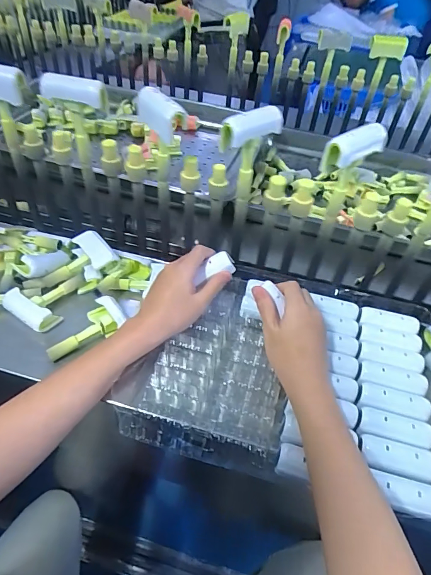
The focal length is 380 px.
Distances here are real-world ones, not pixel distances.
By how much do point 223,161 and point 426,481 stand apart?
1.322 ft

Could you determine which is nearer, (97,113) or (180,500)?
(97,113)

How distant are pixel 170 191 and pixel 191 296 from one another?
21.4 centimetres

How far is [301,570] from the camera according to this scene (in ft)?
1.667

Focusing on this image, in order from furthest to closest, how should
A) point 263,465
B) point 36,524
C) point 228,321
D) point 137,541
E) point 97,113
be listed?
point 137,541 > point 36,524 > point 228,321 > point 97,113 > point 263,465

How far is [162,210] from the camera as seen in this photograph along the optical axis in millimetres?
627

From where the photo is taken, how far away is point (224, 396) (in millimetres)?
436

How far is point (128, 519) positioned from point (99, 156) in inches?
37.48

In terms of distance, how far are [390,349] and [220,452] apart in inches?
9.78

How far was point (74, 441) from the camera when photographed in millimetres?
552

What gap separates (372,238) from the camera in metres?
0.651

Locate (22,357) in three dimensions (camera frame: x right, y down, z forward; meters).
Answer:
(-0.237, 0.086, 0.470)

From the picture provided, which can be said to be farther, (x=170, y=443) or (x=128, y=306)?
(x=128, y=306)

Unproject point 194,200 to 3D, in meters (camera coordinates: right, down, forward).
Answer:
(-0.034, -0.139, 0.611)

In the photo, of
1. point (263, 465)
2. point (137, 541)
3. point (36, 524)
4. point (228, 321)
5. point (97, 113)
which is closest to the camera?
point (263, 465)

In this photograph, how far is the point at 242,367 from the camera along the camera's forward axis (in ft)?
1.511

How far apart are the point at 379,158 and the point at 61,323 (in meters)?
0.779

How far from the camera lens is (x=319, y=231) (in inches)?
26.44

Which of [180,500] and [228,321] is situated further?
[180,500]

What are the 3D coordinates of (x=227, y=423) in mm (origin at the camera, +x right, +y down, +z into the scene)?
(13, 152, 428)

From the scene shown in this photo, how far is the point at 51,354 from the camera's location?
46.3cm

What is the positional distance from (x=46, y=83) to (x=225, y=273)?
0.303 m

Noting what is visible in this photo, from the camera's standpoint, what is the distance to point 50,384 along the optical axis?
1.301 ft
